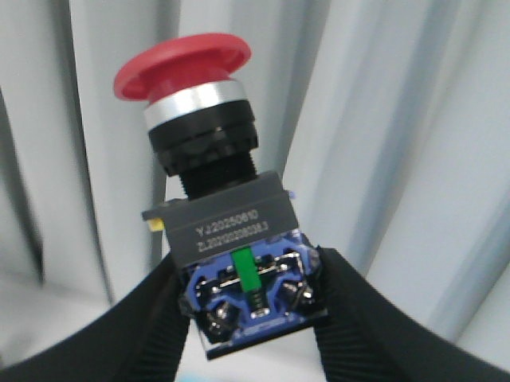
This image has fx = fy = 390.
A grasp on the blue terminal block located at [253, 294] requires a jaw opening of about 3 centimetres.
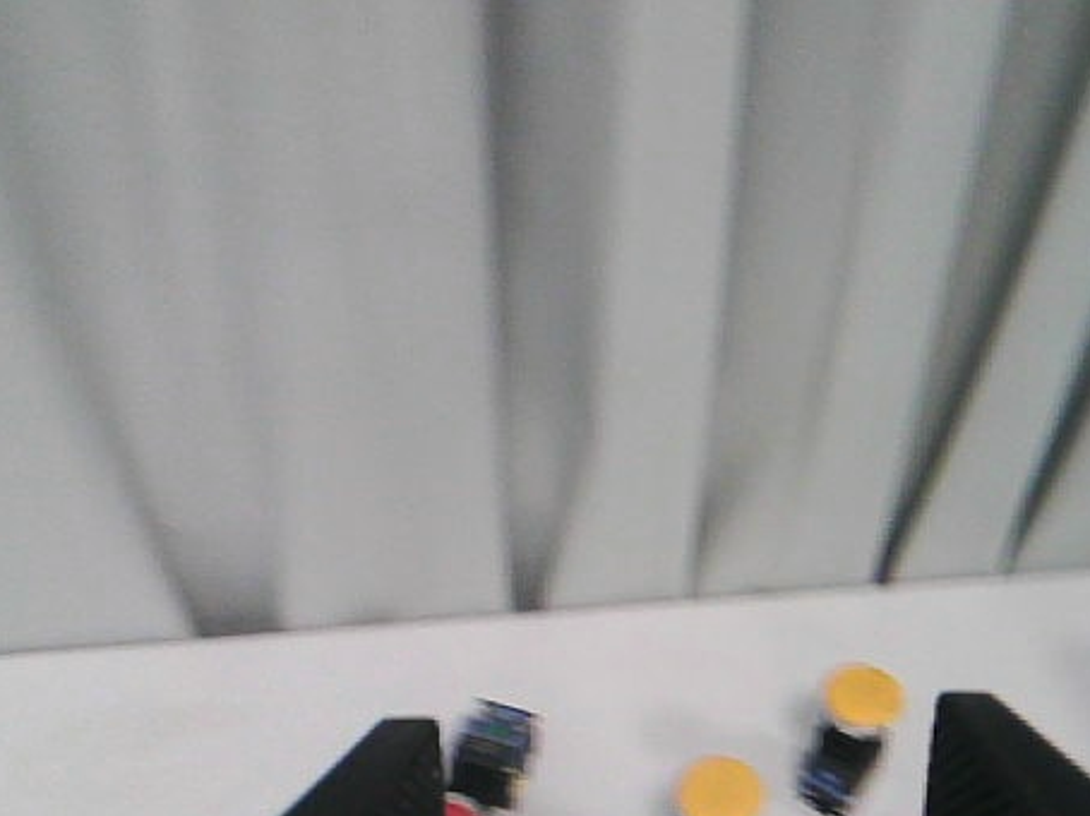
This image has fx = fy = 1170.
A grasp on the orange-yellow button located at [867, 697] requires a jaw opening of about 4 centimetres.
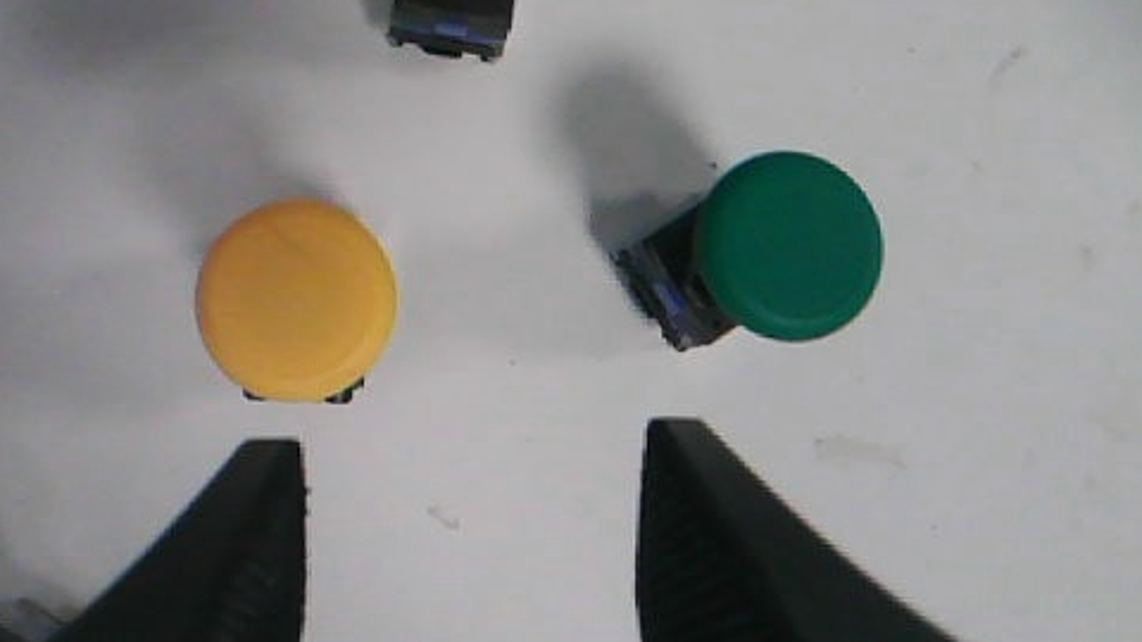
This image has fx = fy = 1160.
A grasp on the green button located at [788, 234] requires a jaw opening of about 4 centimetres.
